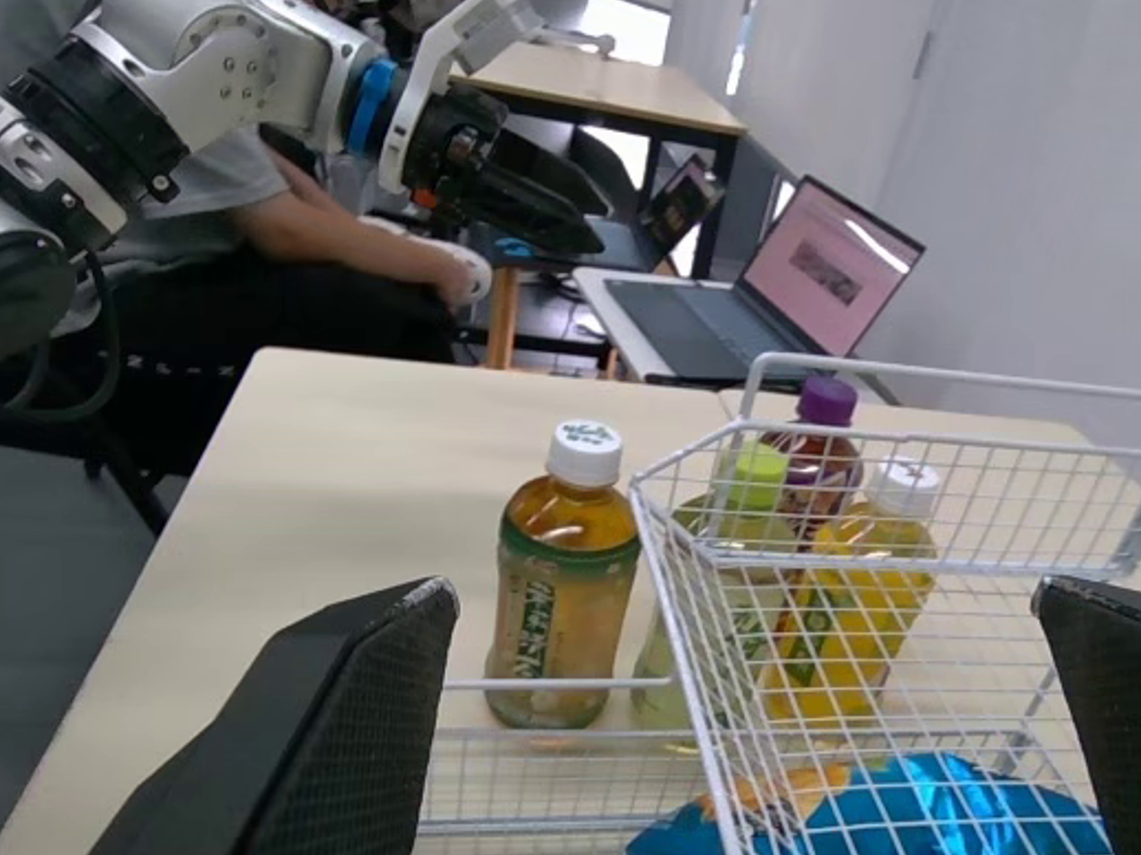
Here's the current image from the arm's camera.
Can you tell me whether the yellow bottle @ (842, 635) or the laptop @ (831, 265) is closer to the camera?
[A] the yellow bottle
[B] the laptop
A
How wide should I open the fingers to get around the white cap @ (587, 448)?
[A] 0.3 inches
[B] 1.1 inches
[C] 0.5 inches
[D] 0.1 inches
B
Measure the yellow bottle @ (842, 635) to the white cap @ (587, 448), straight line.
[A] 1.3 inches
[B] 2.6 inches
[C] 5.5 inches
C
Estimate the camera's range to the white cap @ (587, 448).
[A] 28.6 inches
[B] 13.4 inches
[C] 19.6 inches
B
